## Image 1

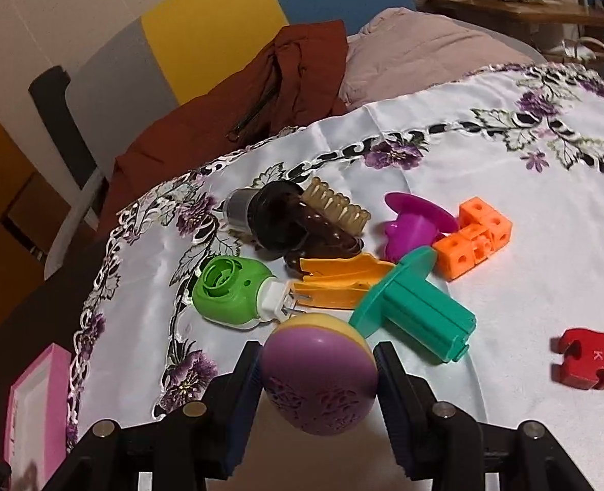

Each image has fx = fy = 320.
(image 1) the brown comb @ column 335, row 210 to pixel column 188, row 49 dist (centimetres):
80.7
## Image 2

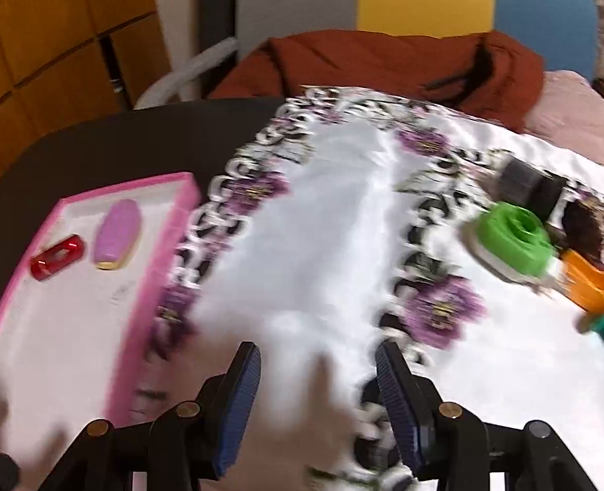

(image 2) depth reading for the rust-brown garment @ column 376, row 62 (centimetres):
57.9
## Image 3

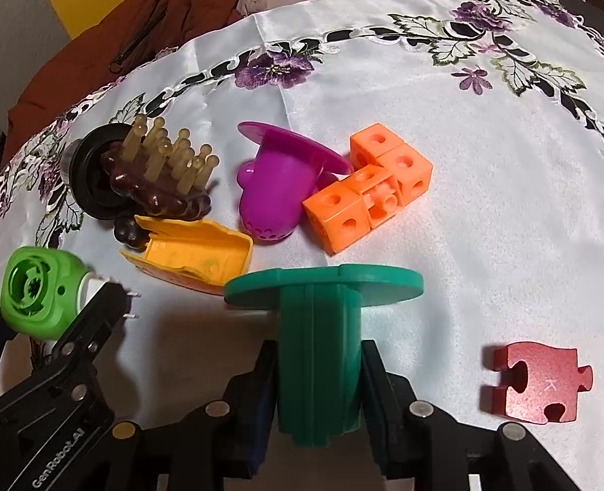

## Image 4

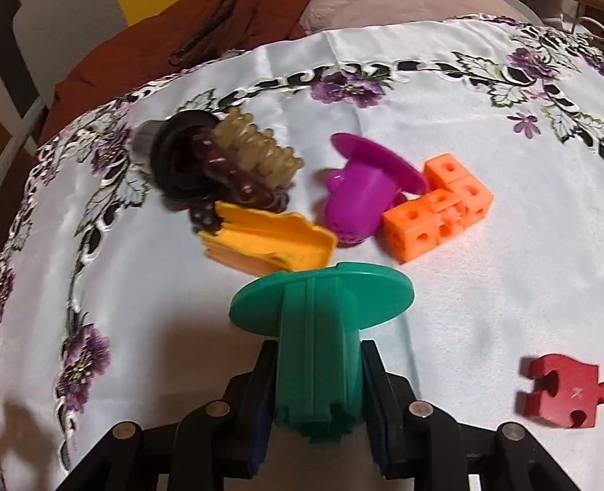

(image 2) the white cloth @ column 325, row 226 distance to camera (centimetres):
24.5
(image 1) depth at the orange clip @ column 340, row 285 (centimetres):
19.9
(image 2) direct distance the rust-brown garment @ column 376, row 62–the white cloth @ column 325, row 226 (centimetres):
52.4
